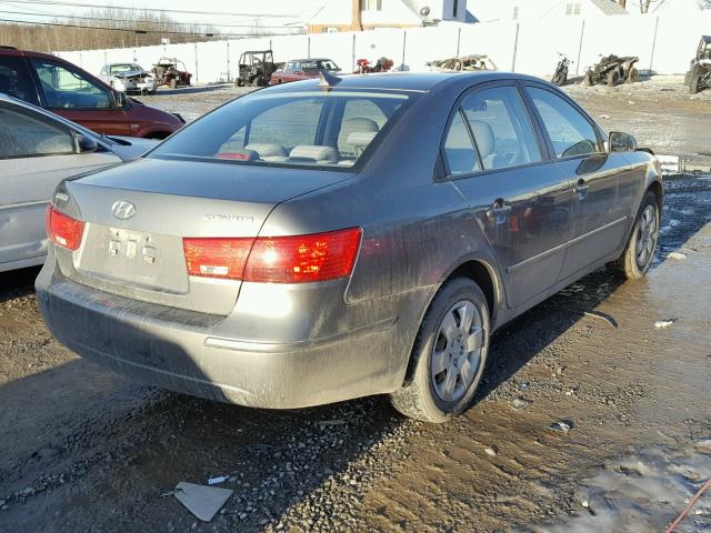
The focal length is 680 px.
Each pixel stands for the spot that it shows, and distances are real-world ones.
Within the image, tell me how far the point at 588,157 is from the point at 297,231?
2.70 metres

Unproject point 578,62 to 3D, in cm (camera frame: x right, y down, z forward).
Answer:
(1219, -1115, 3734)

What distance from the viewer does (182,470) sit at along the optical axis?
291 cm

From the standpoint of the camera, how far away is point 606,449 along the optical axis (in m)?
3.08

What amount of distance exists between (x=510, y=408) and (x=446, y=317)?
0.70 m

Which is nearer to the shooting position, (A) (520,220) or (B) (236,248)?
(B) (236,248)

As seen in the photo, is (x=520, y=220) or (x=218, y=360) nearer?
(x=218, y=360)

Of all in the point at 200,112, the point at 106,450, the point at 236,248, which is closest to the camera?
the point at 236,248

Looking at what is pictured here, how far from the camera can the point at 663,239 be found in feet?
22.4

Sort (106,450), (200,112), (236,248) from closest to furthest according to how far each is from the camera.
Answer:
(236,248)
(106,450)
(200,112)

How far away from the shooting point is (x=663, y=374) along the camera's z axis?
3.85 m

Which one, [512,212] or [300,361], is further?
[512,212]

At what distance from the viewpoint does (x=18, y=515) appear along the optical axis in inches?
103

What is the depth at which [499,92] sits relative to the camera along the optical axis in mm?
3857

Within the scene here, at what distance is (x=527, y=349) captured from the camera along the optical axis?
13.8ft

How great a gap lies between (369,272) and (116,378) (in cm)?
188

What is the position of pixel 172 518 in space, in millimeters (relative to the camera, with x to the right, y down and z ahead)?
(-698, 961, 2605)

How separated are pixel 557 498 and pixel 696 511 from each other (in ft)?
1.71

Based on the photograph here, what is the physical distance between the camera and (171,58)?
5009 cm

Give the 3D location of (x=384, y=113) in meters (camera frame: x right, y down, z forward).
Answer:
(0.14, -0.73, 3.28)

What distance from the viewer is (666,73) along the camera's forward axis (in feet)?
119

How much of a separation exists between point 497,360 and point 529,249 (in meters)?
0.73

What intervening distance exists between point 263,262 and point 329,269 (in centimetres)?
24
